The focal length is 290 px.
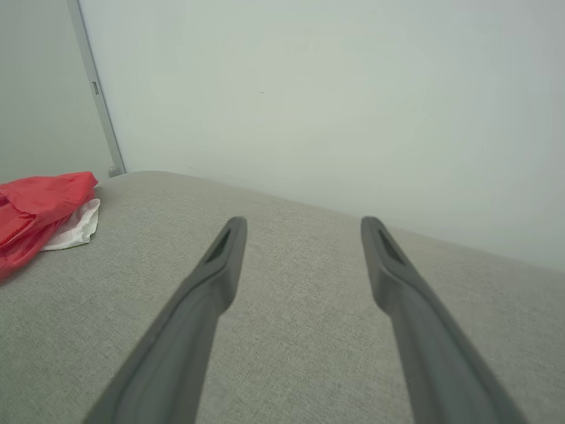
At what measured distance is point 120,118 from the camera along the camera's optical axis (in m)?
0.93

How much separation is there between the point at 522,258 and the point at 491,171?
0.18m

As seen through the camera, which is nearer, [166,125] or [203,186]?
[203,186]

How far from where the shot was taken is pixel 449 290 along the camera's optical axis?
30.5cm

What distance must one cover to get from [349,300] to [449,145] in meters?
0.36

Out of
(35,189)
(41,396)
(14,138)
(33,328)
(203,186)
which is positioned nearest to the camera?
(41,396)

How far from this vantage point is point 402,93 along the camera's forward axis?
1.604 ft

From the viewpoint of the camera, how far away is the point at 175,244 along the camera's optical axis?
388mm

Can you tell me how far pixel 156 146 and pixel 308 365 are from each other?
848 mm

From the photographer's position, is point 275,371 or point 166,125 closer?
point 275,371

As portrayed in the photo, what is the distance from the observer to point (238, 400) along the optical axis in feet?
0.71

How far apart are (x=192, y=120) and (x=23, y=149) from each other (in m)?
0.47

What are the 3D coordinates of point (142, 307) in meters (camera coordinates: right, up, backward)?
(-0.141, -0.096, -0.298)

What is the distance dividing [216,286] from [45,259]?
40.8 cm

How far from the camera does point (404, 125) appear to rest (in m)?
0.51

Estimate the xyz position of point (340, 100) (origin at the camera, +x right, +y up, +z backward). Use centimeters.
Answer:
(11.2, 21.7, -54.9)

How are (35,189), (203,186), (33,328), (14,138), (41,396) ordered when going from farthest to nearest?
(14,138) → (203,186) → (35,189) → (33,328) → (41,396)

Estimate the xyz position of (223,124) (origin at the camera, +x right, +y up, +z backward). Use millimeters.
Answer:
(-148, 219, -728)

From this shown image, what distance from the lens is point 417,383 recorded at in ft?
0.20

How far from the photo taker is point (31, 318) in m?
0.29

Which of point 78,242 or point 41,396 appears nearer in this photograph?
point 41,396

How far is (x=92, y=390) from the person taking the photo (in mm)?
232

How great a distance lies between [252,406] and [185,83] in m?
0.73
